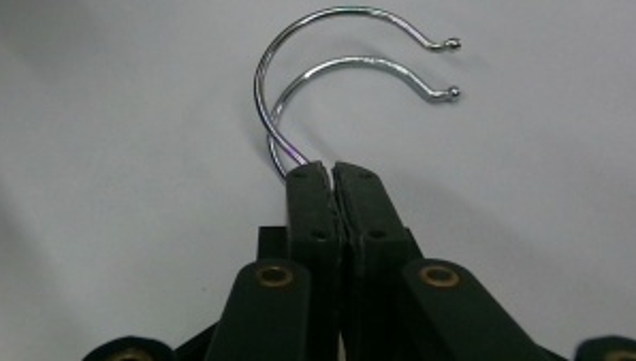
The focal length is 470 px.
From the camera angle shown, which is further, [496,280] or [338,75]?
[338,75]

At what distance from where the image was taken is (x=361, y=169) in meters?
0.09

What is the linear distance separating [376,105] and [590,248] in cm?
6.2

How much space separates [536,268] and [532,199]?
0.054ft

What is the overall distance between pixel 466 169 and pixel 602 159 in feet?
0.11

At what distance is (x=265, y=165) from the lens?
12.6cm

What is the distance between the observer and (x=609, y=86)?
0.12m

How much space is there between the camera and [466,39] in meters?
0.13

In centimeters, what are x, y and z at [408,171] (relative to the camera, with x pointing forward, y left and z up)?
(12.1, -2.3, 0.2)

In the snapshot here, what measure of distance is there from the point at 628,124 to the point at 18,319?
16.4 cm

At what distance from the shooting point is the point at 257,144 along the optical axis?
129mm

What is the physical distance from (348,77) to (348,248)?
69 millimetres

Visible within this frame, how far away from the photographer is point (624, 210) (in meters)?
0.11

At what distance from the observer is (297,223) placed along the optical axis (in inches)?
3.12

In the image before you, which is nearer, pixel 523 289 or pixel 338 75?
pixel 523 289

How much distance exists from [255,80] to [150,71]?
1.37 inches

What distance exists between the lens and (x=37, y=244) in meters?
0.12

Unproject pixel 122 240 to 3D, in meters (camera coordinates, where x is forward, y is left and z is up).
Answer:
(0.123, 0.053, -0.016)

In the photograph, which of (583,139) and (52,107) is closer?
(583,139)

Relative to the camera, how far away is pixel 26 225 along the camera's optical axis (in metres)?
0.13

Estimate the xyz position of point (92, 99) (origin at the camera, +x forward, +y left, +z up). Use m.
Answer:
(0.141, 0.071, 0.026)
